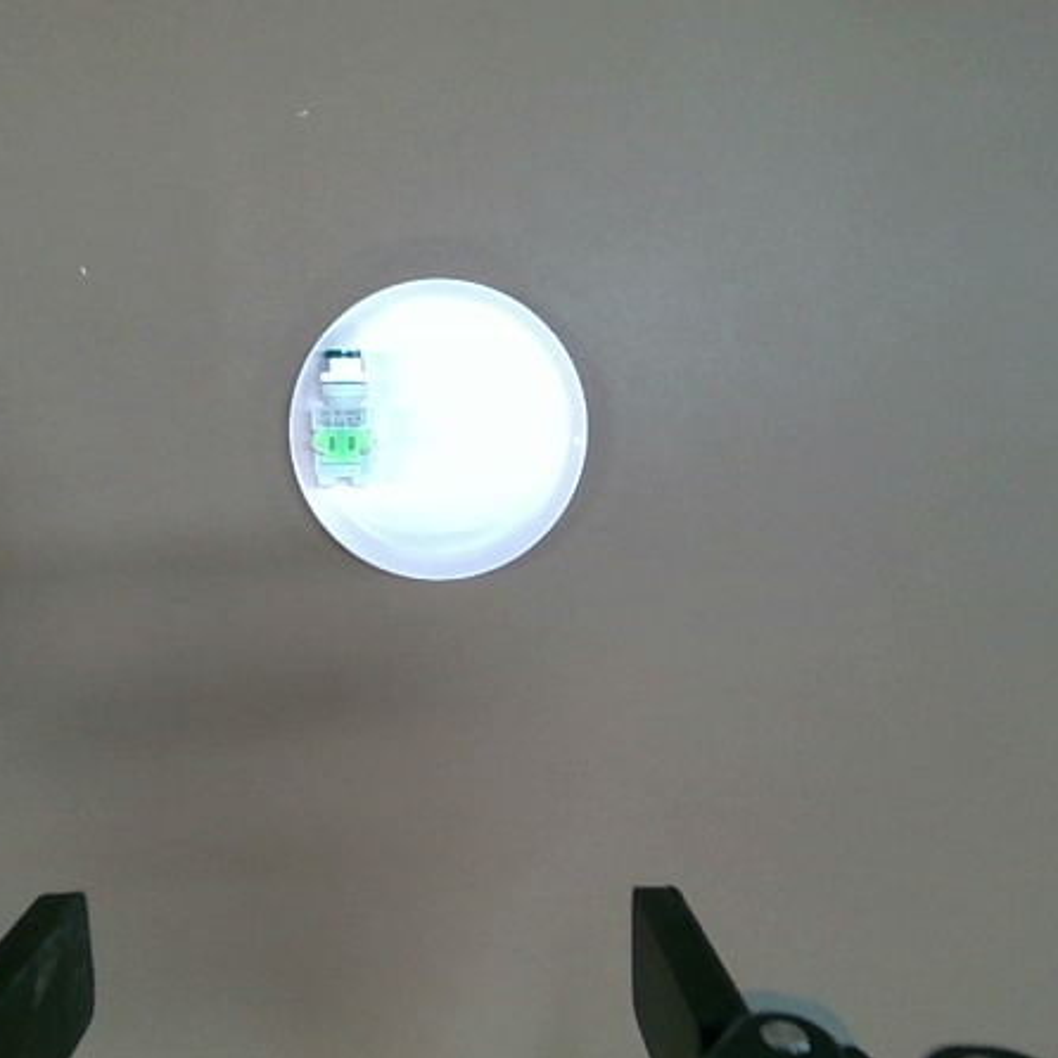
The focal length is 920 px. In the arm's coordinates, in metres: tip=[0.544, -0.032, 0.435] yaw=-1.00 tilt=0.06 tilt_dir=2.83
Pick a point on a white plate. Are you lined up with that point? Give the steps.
White plate: at (477, 404)
Spot straight below the gripper: (431, 562)
Error right in the picture ≈ 0.030 m
Error up in the picture ≈ 0.100 m
Picture right, in the arm's axes = (cos(yaw), sin(yaw)) = (cos(-1.00), sin(-1.00)) = (0.540, -0.841)
Picture up, in the arm's axes = (-sin(yaw), cos(yaw)) = (0.841, 0.540)
Move = error right × picture right + error up × picture up = 0.030 × (0.540, -0.841) + 0.100 × (0.841, 0.540) = (0.100, 0.029) m
Goal = tip + move = (0.544, -0.032) + (0.100, 0.029) = (0.644, -0.003) m
Length of the move = √(0.100² + 0.029²) = 0.104 m
Lined up (within 0.02 m)? 0.104 ≥ 0.02, so no
